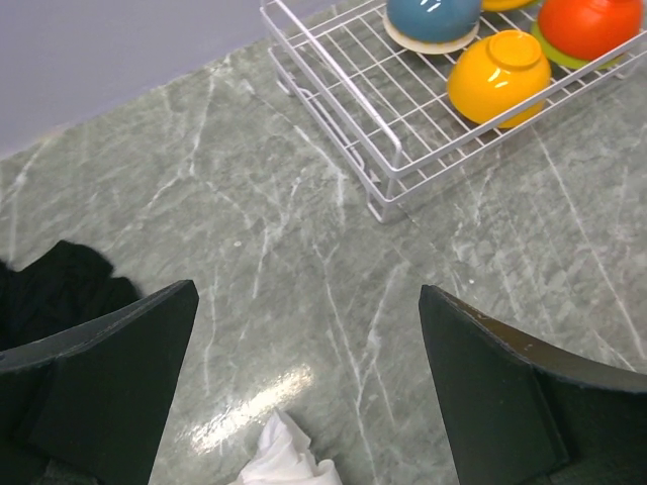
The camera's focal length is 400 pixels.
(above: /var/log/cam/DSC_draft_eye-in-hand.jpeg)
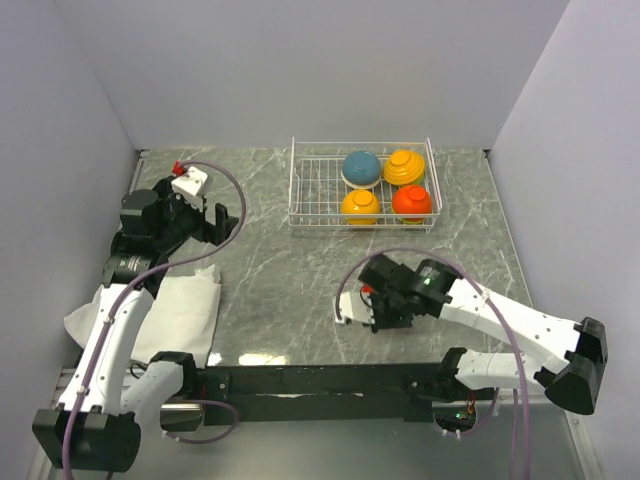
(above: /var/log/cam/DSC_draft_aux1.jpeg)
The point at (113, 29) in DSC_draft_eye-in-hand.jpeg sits 46.5 cm from the camera.
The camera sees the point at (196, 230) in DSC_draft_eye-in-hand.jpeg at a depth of 45.3 cm.
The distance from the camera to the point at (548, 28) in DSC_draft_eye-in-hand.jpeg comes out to 46.0 cm.
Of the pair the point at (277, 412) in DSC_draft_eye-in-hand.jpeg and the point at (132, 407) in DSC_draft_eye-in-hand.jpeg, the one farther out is the point at (277, 412) in DSC_draft_eye-in-hand.jpeg.
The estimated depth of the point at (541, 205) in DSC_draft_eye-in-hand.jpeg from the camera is 44.9 cm.
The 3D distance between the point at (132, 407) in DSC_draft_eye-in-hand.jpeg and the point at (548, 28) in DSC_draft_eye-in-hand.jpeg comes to 56.2 cm.
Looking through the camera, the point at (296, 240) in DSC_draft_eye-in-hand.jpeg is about 44.3 cm away.
